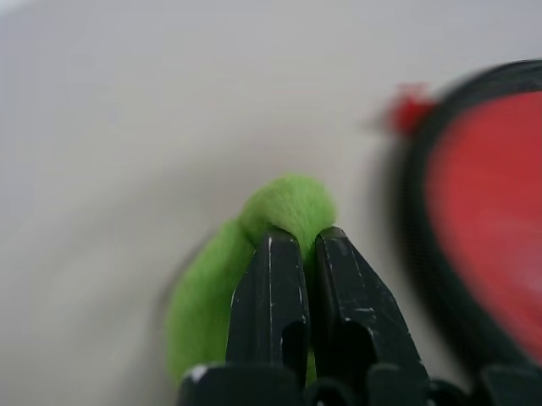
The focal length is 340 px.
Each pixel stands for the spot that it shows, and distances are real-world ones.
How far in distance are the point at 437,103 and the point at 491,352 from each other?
4.28 inches

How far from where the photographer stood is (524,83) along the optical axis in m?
0.16

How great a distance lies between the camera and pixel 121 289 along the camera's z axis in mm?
118

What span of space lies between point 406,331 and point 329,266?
19 mm

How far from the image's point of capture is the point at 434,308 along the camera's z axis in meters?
0.12

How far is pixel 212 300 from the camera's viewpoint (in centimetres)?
9.5

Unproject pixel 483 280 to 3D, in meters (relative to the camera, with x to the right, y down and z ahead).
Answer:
(0.077, 0.027, 0.120)

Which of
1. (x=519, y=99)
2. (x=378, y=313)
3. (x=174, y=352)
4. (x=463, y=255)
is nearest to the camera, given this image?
(x=378, y=313)

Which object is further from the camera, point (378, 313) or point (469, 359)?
point (469, 359)

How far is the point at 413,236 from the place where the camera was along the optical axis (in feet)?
0.42

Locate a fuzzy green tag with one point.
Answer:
(287, 204)

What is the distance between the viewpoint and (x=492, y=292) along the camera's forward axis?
11.8 centimetres

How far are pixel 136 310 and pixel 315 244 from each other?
69 millimetres

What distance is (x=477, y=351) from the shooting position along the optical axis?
0.355 feet

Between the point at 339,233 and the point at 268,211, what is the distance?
0.83 inches

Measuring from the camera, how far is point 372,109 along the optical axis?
0.530 ft

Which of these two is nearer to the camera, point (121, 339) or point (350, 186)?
point (121, 339)

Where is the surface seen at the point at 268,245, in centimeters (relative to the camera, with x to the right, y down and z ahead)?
(0.0, 1.0, 7.8)
